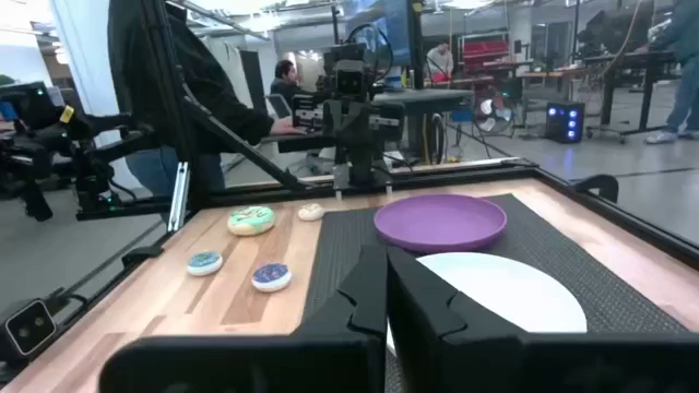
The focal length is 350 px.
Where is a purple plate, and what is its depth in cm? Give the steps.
Pixel: (433, 224)
Edge pixels: (375, 223), (506, 223)
Apparent size = 506 - 375 = 131 px
Physical size ≈ 19.2 cm
Distance from the camera = focal length * physical size / apparent size = 350 * 19.2 / 131 = 51.3 cm
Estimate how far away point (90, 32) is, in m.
3.055
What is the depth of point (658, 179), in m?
2.572
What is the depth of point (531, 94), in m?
3.827
